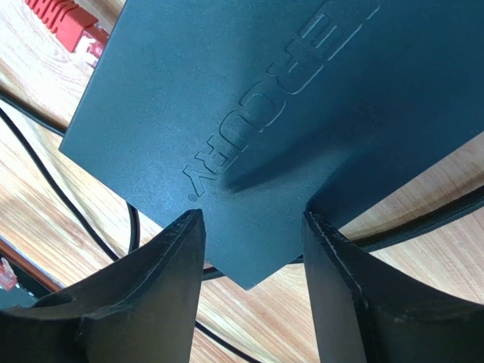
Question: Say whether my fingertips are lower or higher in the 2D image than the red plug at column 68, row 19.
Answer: The fingertips are lower in the 2D image.

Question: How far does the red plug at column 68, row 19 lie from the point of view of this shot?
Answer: About 14.4 centimeters from the camera.

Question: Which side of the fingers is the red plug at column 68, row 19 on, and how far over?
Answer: Roughly 6.5 centimeters left for the red plug at column 68, row 19.

